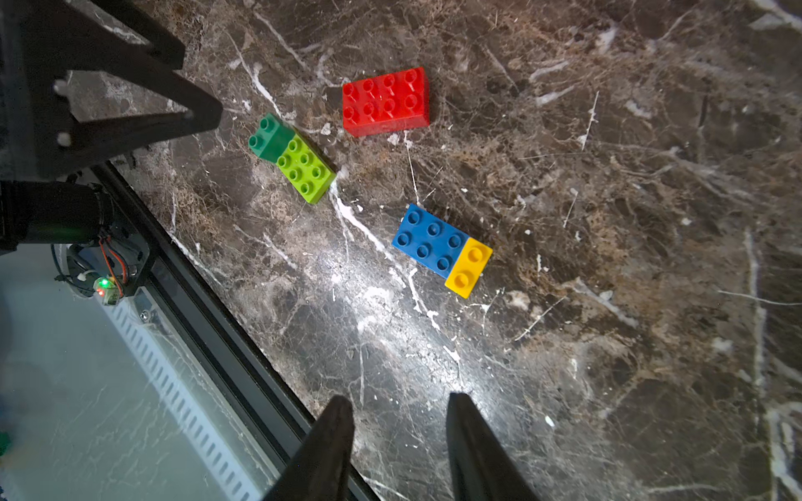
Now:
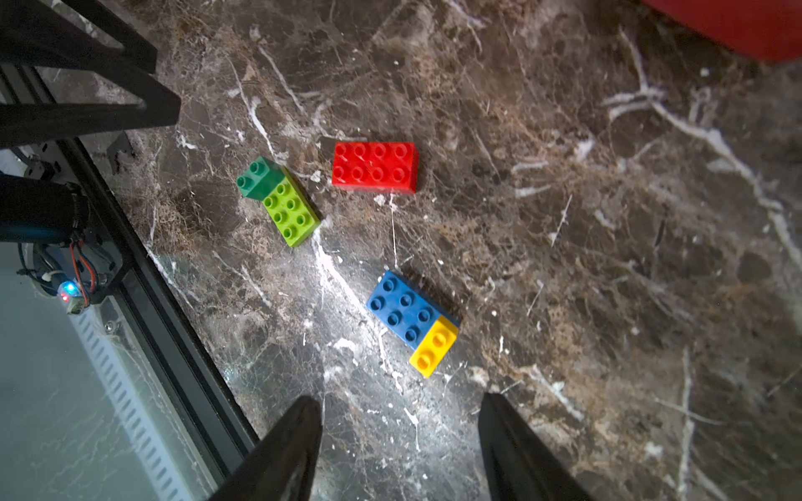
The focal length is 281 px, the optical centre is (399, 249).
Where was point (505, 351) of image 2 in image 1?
[544, 269]
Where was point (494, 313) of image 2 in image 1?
[527, 232]
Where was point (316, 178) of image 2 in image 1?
[326, 131]
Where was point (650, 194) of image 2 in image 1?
[688, 71]
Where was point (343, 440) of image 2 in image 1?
[385, 389]
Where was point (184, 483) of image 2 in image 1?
[233, 455]
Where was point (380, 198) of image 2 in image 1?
[394, 137]
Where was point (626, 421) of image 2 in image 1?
[687, 320]
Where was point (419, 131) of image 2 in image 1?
[426, 59]
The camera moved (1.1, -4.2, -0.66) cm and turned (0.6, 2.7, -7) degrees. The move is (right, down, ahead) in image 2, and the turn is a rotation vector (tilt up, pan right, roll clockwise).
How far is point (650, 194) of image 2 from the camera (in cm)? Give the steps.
Match in image 1: (688, 71)
Lens distortion: small, but non-square pixels can throw off triangulation
Depth ~ 18.0 cm
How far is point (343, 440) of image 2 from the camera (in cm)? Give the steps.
Match in image 1: (385, 389)
Lens distortion: small, but non-square pixels can throw off triangulation
Depth ~ 23.2 cm
